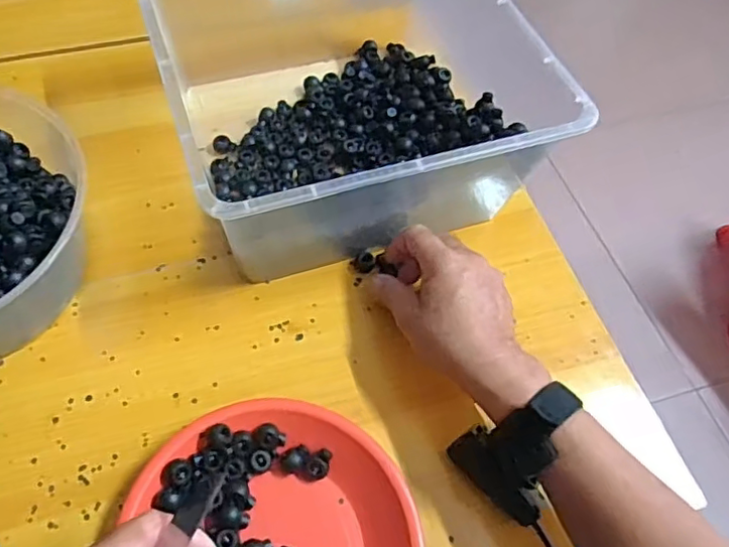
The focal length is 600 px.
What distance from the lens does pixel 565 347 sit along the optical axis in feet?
1.697

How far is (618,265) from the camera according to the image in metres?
1.144

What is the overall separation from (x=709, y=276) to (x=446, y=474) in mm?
881

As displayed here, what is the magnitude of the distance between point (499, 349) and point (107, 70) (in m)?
0.485

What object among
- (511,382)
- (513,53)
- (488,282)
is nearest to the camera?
(511,382)

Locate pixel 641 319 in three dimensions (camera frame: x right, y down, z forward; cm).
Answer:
(49.2, 8.1, 111.1)

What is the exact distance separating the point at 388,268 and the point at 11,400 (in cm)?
31.6

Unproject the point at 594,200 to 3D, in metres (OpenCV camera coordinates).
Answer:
(0.436, -0.141, 1.173)

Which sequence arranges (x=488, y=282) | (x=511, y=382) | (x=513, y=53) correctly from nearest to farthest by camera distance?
(x=511, y=382) → (x=488, y=282) → (x=513, y=53)

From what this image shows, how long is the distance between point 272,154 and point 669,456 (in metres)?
0.413

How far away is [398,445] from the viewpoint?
0.459 m

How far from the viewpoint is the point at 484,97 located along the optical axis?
0.546m

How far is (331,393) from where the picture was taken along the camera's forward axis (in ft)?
1.546

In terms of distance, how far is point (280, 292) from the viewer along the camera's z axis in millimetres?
505

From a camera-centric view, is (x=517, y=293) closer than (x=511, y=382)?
No

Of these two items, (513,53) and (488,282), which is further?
(513,53)

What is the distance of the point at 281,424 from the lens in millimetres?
432

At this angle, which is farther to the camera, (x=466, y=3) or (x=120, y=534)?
(x=466, y=3)

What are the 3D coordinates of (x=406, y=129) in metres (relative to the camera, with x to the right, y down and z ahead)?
(0.039, -0.138, 0.568)

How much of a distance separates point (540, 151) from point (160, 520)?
1048mm

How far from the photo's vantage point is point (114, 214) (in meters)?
0.520

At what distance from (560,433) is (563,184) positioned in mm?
889

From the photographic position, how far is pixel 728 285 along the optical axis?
1105 millimetres
